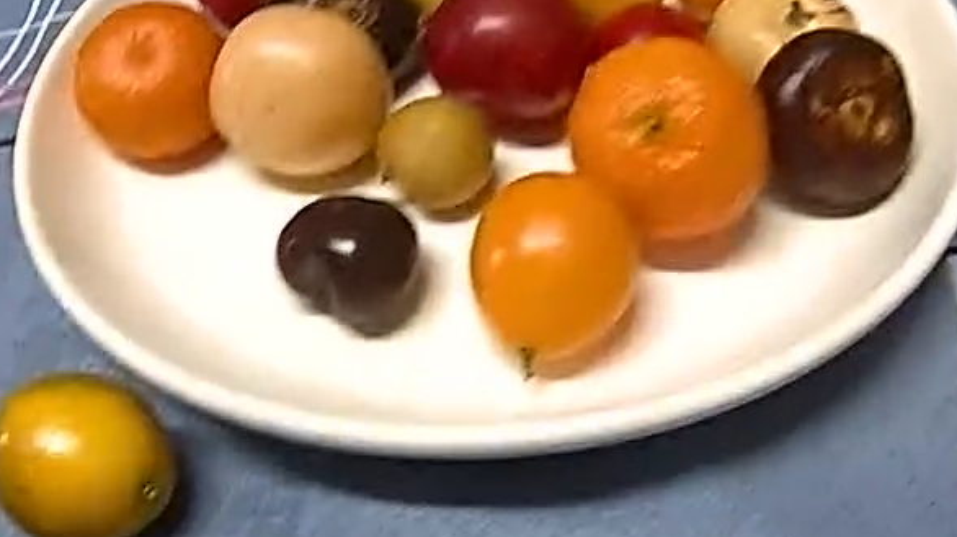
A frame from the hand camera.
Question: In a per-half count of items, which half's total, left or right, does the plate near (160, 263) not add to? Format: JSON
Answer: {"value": "right"}

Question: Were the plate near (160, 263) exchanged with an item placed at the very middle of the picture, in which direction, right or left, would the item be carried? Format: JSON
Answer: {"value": "left"}

